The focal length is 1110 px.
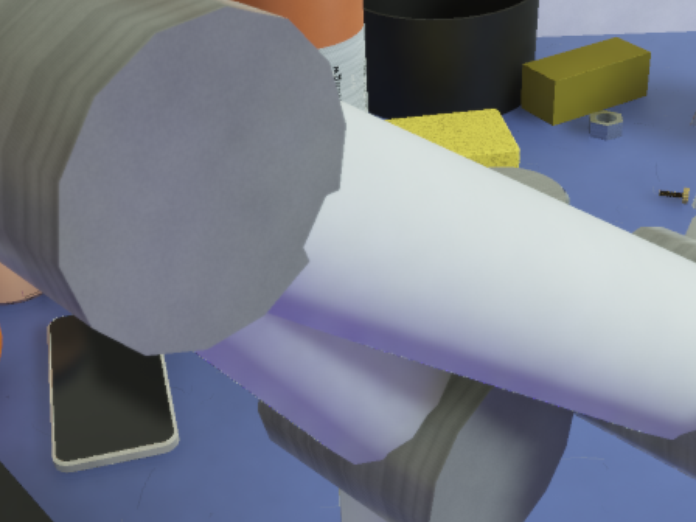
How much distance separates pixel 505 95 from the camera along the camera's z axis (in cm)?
94.6

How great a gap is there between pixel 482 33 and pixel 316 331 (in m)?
0.647

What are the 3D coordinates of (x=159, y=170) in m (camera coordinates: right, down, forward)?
(-0.038, -0.018, 0.222)

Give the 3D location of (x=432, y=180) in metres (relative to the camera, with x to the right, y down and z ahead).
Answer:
(0.022, -0.020, 0.284)

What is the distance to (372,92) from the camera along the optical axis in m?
0.958

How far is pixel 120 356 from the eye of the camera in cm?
68.1

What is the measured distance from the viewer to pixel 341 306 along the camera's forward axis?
0.279 meters

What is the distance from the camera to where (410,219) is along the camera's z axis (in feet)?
0.907

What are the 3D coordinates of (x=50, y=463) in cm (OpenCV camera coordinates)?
(-16.6, 11.3, 61.6)

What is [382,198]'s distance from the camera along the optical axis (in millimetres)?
272

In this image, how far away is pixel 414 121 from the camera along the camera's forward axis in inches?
34.36

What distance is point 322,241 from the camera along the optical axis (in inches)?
10.41

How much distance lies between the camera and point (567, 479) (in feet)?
1.924
